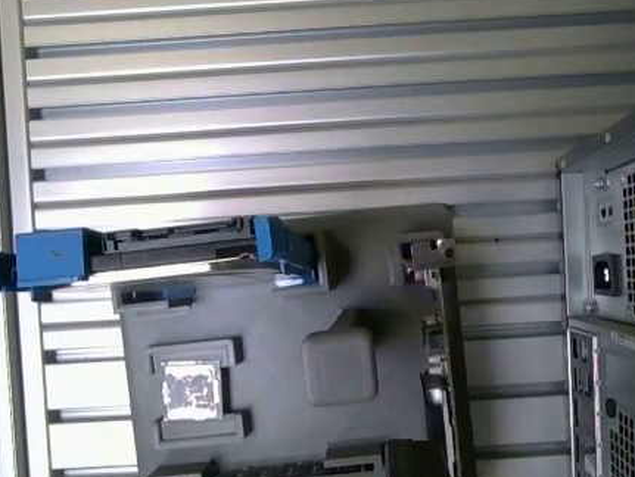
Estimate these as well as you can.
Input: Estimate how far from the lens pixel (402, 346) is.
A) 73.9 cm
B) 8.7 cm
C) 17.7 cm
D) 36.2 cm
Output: D) 36.2 cm
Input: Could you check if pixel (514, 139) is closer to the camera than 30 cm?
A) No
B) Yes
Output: A) No
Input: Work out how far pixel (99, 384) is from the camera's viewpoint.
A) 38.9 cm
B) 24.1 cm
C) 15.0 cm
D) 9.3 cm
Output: A) 38.9 cm
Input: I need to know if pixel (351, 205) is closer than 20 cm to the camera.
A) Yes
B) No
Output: B) No
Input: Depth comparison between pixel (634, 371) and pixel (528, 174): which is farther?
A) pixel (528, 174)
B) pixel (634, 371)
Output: A) pixel (528, 174)
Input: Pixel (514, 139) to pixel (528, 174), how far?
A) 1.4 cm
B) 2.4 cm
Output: B) 2.4 cm
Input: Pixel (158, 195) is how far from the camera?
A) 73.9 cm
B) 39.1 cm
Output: B) 39.1 cm
